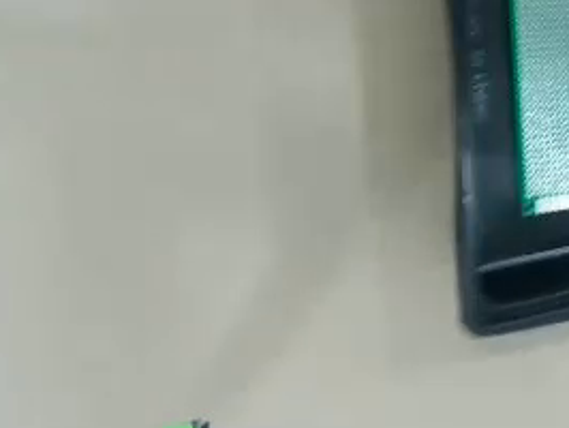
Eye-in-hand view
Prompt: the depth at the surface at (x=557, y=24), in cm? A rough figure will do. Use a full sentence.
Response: The surface at (x=557, y=24) is at a depth of 26 cm.

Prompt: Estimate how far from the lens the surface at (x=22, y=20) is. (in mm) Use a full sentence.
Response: Relative to the camera, the surface at (x=22, y=20) sits at a depth of 240 mm.

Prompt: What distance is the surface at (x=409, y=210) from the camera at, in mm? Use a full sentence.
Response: Measured from the camera, the surface at (x=409, y=210) is 269 mm away.

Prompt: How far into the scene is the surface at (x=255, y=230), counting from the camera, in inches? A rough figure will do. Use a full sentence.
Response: The camera sees the surface at (x=255, y=230) at a depth of 10 in.

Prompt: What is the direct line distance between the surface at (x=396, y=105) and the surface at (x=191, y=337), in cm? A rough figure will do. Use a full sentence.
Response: The estimated distance from the surface at (x=191, y=337) to the surface at (x=396, y=105) is 11 cm.

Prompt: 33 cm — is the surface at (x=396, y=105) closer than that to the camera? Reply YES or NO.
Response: YES

